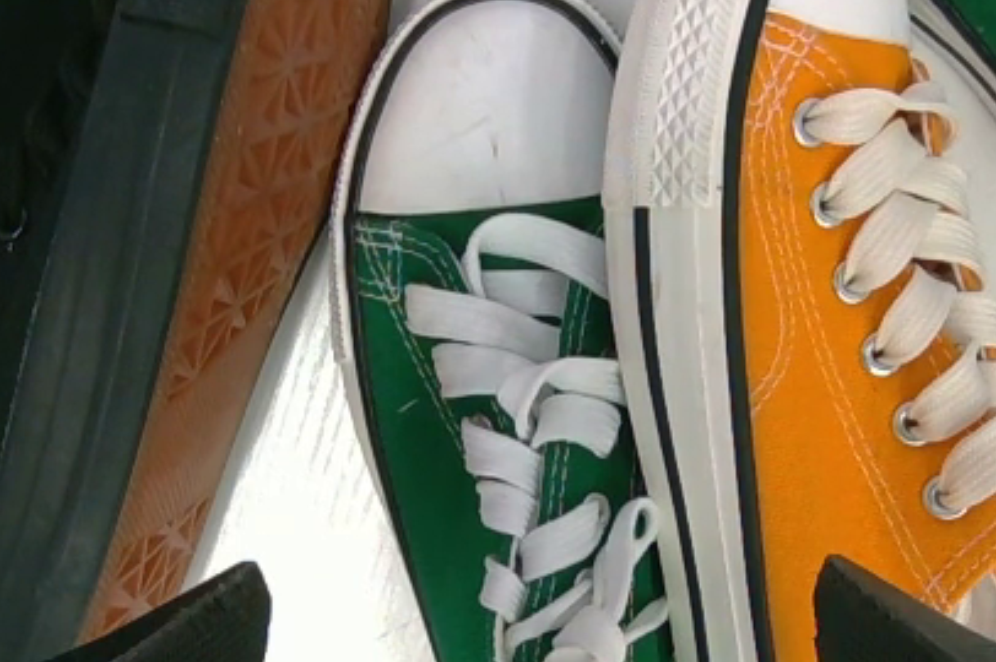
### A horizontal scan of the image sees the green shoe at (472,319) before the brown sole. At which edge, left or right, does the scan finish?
left

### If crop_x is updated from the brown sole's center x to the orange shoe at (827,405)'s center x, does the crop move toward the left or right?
right

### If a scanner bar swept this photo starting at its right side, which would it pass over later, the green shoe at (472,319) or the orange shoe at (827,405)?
the green shoe

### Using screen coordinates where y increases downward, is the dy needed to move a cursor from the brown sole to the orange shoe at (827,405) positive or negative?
positive

